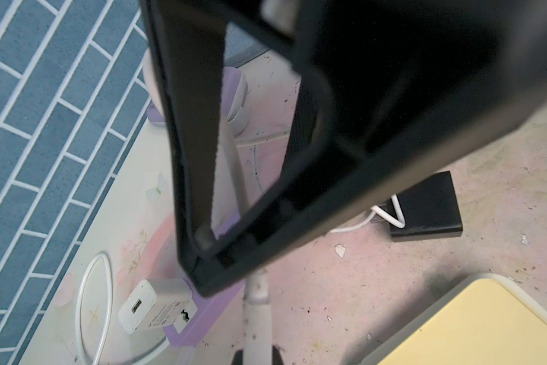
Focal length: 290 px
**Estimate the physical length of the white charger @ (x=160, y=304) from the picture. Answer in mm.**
~72 millimeters

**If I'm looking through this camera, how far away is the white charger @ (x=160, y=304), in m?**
~0.27 meters

